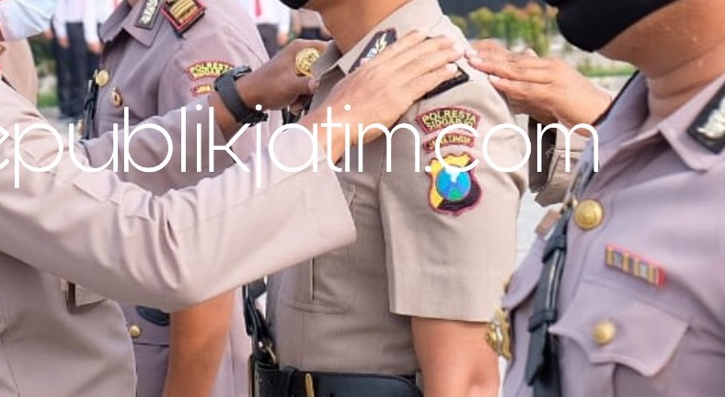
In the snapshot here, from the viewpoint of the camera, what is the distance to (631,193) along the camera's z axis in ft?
7.15

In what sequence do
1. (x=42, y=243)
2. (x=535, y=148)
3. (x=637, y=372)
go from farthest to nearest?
(x=535, y=148), (x=42, y=243), (x=637, y=372)

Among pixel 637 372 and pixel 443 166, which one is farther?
pixel 443 166

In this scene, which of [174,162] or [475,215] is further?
[174,162]

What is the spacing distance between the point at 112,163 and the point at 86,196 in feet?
2.92

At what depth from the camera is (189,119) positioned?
142 inches

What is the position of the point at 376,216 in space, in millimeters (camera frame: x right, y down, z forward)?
(27, 34, 3099)

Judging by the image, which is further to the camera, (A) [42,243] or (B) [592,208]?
(A) [42,243]

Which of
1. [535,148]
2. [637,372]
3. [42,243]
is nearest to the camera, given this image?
[637,372]

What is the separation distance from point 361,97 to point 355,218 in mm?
324

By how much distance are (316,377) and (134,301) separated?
517 millimetres

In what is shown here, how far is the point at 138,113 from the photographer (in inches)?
167

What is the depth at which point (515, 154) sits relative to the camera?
10.1 feet

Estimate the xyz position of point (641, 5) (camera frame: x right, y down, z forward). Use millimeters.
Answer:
(375, -259, 2214)

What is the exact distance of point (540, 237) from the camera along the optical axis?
2517mm

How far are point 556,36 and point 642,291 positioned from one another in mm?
20820

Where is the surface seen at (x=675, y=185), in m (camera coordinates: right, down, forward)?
(0.40, -0.02, 2.10)

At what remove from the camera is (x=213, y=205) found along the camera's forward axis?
9.06ft

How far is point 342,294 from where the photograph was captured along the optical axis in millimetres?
3142

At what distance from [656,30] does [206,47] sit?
6.82 ft

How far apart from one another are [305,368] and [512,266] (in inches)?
19.9

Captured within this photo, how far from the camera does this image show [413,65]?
9.60 ft

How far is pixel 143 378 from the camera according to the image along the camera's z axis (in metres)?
4.04
